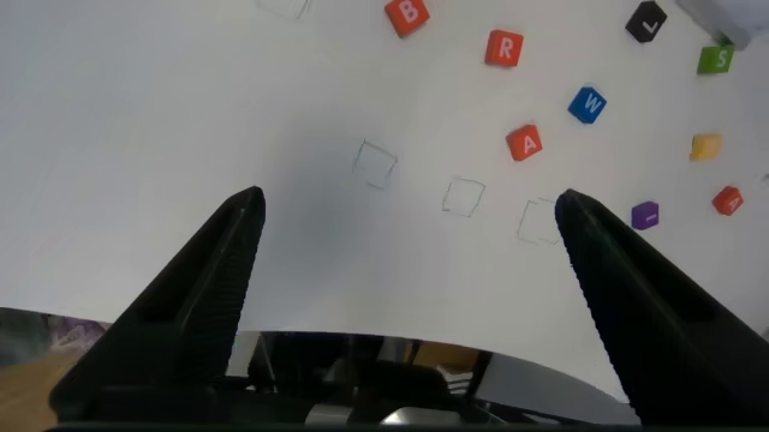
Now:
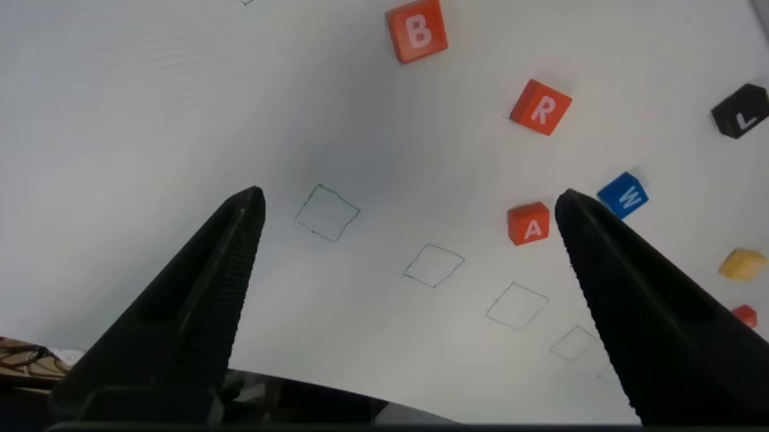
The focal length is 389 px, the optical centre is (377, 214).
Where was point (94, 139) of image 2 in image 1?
[204, 136]
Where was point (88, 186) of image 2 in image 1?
[201, 175]
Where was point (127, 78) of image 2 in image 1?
[224, 86]
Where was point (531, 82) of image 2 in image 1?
[492, 31]
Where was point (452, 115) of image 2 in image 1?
[445, 68]
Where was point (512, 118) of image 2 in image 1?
[487, 61]
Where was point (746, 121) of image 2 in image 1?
[652, 26]
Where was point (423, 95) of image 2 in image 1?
[421, 57]
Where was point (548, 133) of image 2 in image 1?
[515, 64]
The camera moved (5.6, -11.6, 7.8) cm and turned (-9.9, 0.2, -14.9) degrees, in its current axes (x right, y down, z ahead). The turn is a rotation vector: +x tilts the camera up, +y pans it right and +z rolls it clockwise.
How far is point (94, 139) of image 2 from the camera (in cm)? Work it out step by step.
Match in image 1: (204, 136)
Lens distortion: small
Without the rotation = (204, 136) rotated by (9.9, -0.2, 14.9) degrees = (228, 17)
Disparity in x = 228 − 94 = 134 px
Pixels from centre = 228 − 377 = -149 px
Depth = (focal length × move right − pixels from centre × move ahead) / disparity = (389 × 5.6 − (-149) × 7.8) / 134 = (2178.4 − (-1162.2)) / 134 = 3340.6 / 134 = 24.9 cm
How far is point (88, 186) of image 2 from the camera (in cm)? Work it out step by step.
Match in image 1: (201, 175)
Lens distortion: small
Without the rotation = (201, 175) rotated by (9.9, -0.2, 14.9) degrees = (217, 59)
Disparity in x = 217 − 88 = 129 px
Pixels from centre = 217 − 377 = -160 px
Depth = (focal length × move right − pixels from centre × move ahead) / disparity = (389 × 5.6 − (-160) × 7.8) / 129 = (2178.4 − (-1248)) / 129 = 3426.4 / 129 = 26.6 cm
